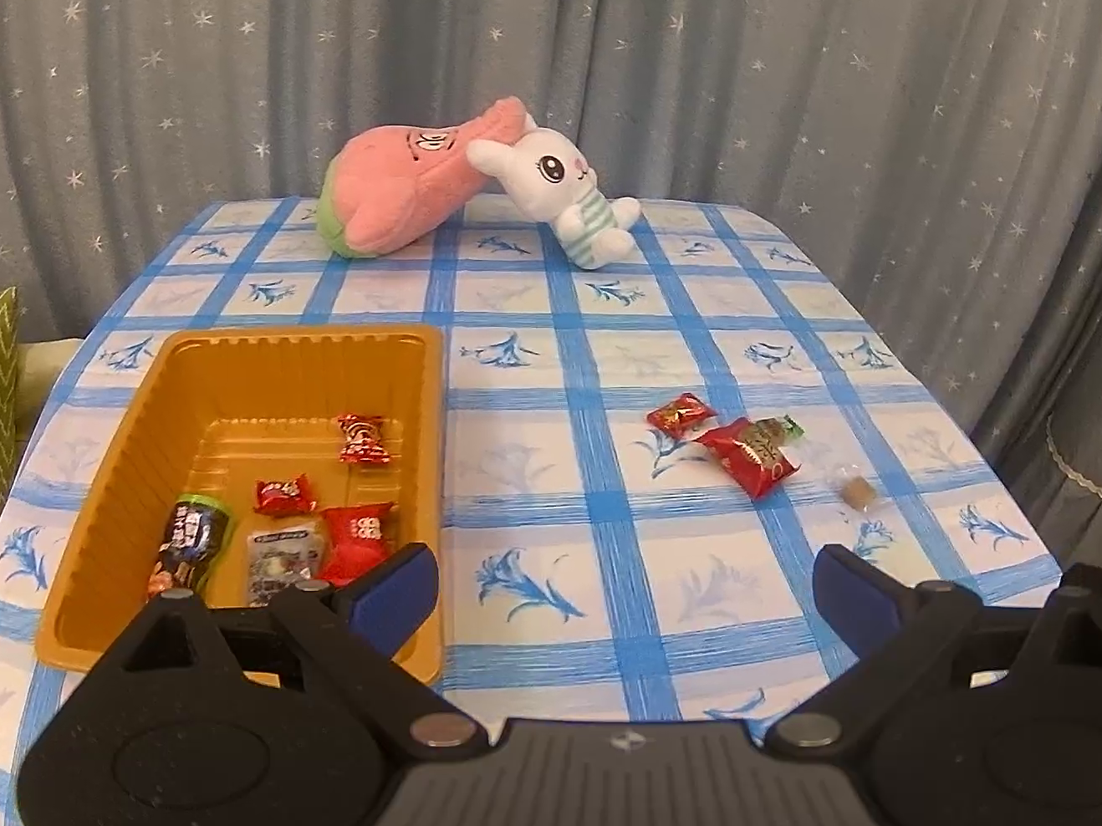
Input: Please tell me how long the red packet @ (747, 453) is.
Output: About 2.3 inches, I think.
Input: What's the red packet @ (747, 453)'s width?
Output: About 1.6 inches, judging by the image.
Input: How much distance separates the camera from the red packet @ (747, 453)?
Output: Looks like 16.7 inches.
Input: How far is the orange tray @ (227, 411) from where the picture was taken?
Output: The orange tray @ (227, 411) sits about 15.7 inches away.
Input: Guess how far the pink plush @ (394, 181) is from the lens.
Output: Its depth is about 22.0 inches.
